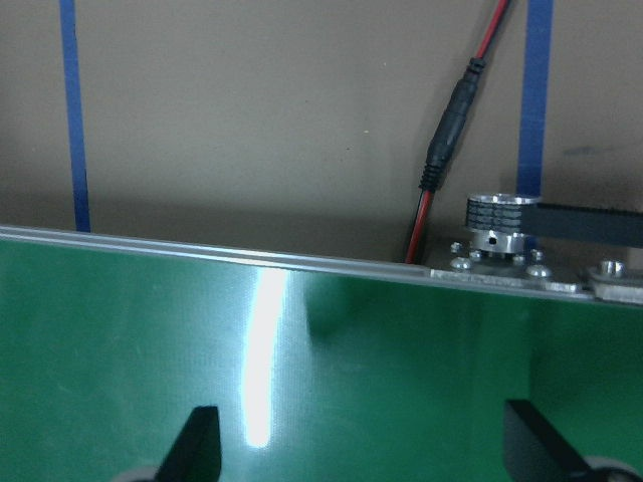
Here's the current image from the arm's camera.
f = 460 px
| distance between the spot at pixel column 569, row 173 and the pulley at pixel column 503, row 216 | 2.2 inches |
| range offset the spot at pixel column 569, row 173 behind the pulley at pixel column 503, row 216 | 1.3 inches |
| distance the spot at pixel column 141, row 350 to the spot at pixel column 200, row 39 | 6.2 inches |
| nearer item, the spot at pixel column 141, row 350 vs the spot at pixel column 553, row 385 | The spot at pixel column 553, row 385 |
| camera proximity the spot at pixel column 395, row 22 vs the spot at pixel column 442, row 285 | The spot at pixel column 442, row 285 |
